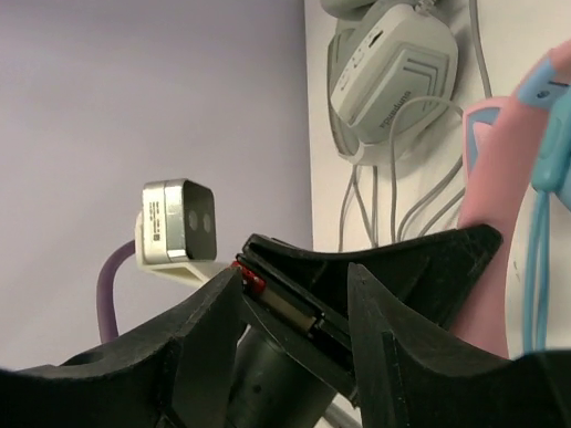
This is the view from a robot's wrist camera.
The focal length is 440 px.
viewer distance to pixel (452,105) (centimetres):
33
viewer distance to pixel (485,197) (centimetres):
20
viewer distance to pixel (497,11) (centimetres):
30
